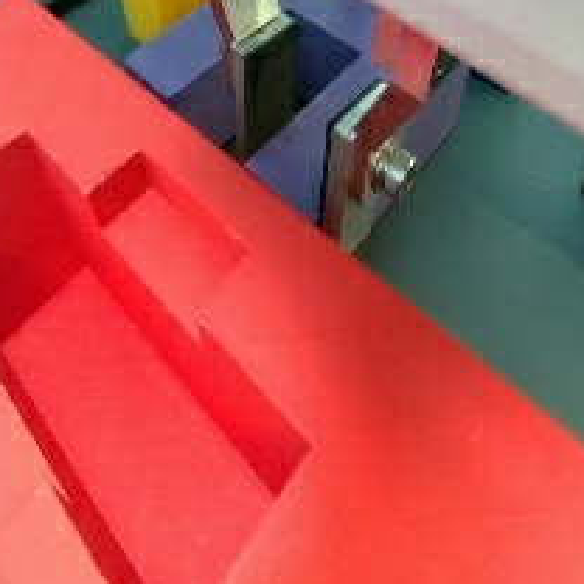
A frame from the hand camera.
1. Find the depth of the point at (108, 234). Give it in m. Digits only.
0.113
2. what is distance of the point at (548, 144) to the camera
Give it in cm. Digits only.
19.1
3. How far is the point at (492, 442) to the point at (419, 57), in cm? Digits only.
6.8
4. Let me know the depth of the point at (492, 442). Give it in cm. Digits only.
7.6
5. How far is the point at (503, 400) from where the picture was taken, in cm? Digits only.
7.9
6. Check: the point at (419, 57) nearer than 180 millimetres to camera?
Yes
